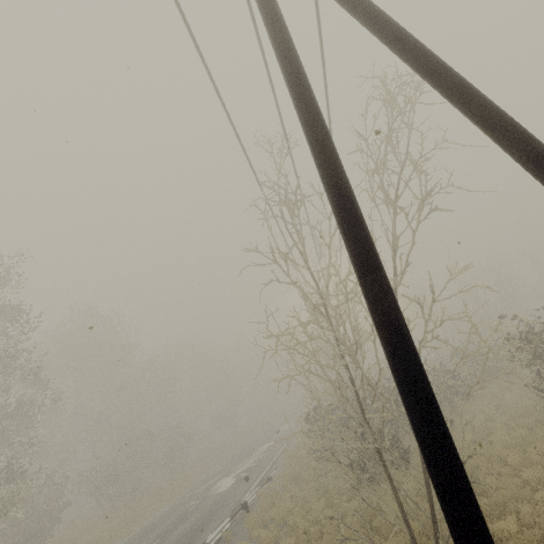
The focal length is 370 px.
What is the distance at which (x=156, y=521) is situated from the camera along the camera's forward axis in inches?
880

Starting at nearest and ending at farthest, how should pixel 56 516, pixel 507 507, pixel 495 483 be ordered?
pixel 507 507 < pixel 495 483 < pixel 56 516

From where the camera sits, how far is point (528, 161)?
3.11 meters

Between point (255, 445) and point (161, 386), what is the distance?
1205cm

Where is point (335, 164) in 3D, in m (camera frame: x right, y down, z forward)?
(0.60, -1.01, 3.40)

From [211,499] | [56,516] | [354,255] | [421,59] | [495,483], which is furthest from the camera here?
[56,516]

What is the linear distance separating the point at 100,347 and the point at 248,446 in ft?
60.6

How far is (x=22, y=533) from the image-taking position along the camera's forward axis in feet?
79.3

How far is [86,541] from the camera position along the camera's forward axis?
2392 cm

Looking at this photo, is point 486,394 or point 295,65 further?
point 486,394

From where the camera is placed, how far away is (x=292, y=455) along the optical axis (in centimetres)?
2538

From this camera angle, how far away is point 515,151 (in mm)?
3156

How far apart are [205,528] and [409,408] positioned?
60.2 feet

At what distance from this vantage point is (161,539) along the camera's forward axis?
58.9 ft

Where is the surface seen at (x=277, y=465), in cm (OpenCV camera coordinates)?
(43, 1322, 2587)

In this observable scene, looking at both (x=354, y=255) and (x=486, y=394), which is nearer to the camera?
(x=354, y=255)

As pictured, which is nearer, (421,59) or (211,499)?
(421,59)

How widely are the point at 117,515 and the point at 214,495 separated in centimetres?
1173

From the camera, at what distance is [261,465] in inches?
1062

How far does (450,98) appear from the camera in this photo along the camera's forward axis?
3.42 metres
